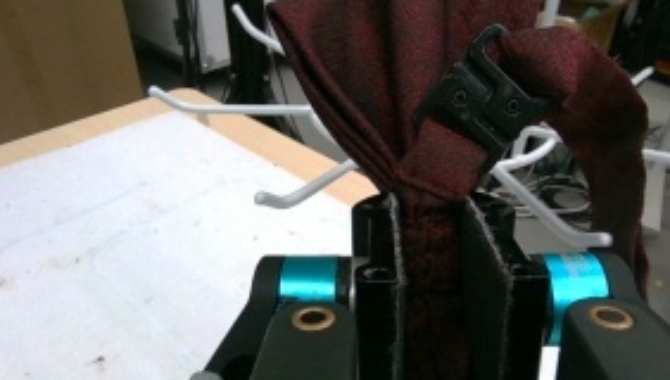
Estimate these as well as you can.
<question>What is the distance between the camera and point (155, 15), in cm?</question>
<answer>215</answer>
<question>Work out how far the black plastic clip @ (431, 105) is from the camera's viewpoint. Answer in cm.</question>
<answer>11</answer>
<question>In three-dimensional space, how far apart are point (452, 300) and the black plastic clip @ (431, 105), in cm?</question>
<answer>4</answer>
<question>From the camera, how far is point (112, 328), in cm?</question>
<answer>38</answer>
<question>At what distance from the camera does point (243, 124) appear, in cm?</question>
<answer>64</answer>
